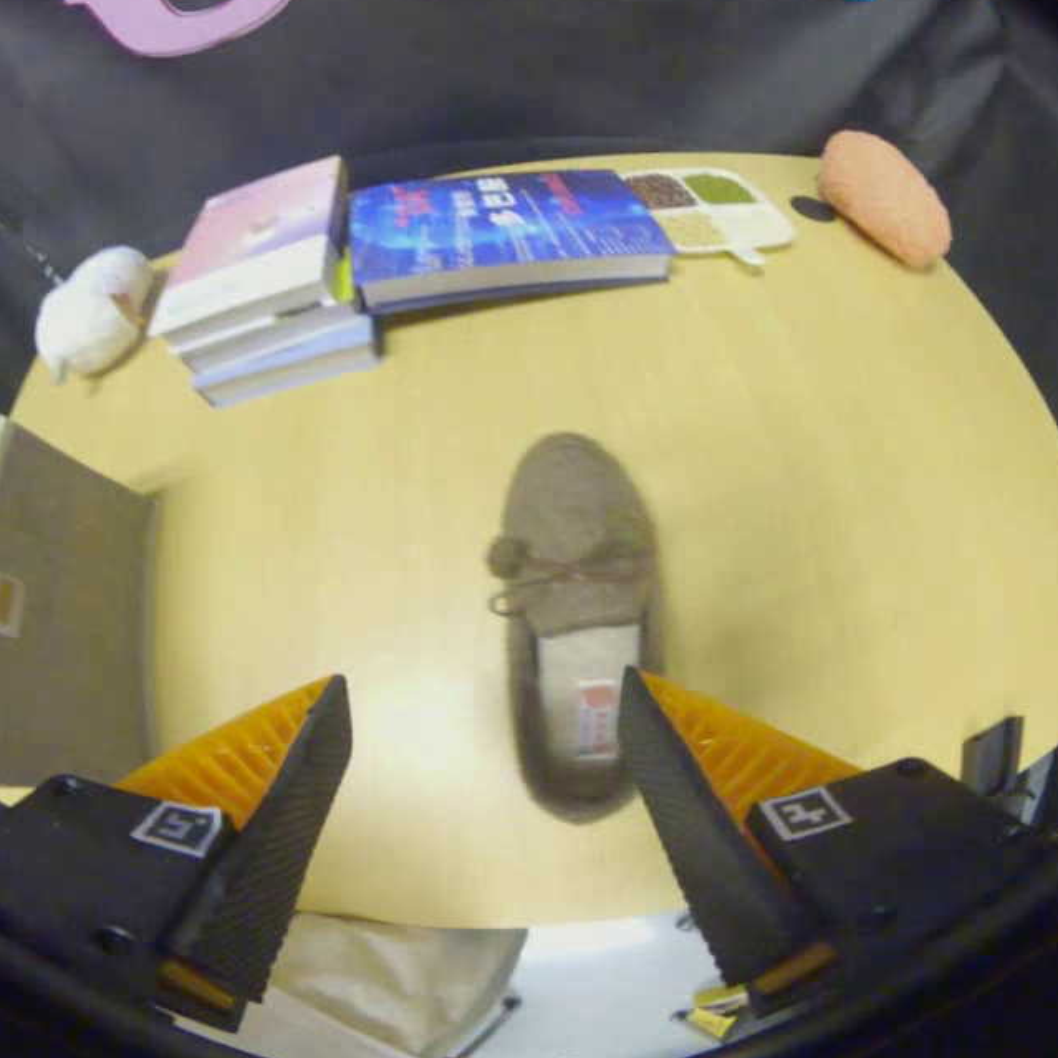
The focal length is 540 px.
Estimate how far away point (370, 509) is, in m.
0.38
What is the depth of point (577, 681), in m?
0.25
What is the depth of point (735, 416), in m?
0.36
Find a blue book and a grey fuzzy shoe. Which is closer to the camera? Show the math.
Blue book: pixel (520, 230), depth ≈ 41.3 cm
Grey fuzzy shoe: pixel (573, 553), depth ≈ 26.0 cm
Compare the depths: 26.0 < 41.3
Answer: grey fuzzy shoe
